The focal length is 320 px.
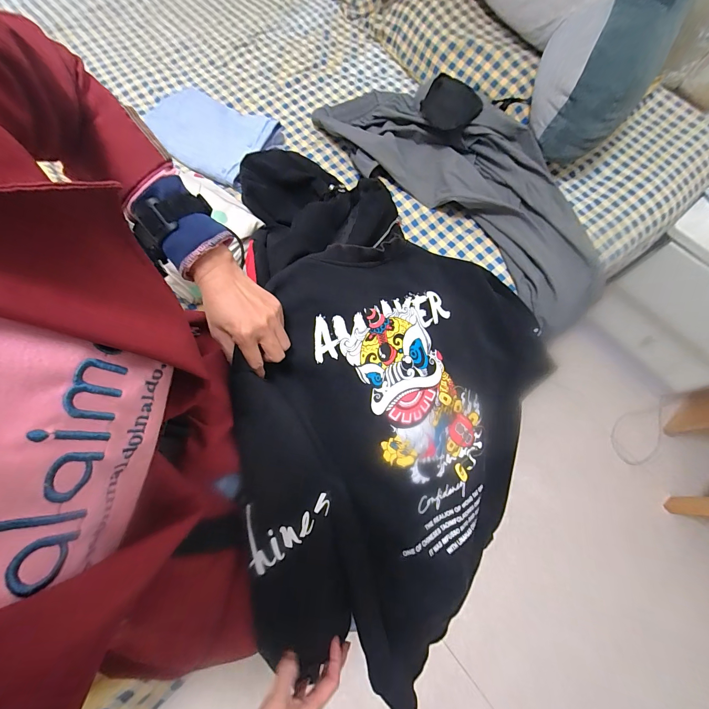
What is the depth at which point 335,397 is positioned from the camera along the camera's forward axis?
419mm

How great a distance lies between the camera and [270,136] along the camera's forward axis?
713 millimetres

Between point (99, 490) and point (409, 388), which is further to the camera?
point (409, 388)

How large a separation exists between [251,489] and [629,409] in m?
1.244

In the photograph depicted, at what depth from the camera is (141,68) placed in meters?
0.810

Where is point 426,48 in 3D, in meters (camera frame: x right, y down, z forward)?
(0.182, -0.770, 0.810)

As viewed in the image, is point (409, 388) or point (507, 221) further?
point (507, 221)

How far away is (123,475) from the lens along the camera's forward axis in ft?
0.680

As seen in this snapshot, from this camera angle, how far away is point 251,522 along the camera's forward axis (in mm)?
342

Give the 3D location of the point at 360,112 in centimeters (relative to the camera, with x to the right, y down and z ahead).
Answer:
(1.5, -58.6, 77.8)

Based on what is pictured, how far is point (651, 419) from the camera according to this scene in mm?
1055

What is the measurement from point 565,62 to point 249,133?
2.156 feet

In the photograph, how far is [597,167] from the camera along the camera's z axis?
2.481 ft

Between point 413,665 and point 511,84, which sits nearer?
point 413,665

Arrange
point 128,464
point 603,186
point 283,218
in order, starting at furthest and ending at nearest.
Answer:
point 603,186 → point 283,218 → point 128,464

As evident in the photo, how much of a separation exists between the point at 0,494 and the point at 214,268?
0.850 ft

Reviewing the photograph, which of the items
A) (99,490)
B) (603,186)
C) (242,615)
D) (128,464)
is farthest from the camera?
(603,186)

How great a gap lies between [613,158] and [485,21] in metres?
0.451

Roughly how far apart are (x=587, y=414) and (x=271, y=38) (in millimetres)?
1473

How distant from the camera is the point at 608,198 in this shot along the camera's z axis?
0.726 m

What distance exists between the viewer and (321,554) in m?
0.387

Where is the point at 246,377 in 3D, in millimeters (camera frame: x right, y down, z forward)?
(-119, 26, 355)

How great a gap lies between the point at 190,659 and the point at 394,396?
37.3 cm
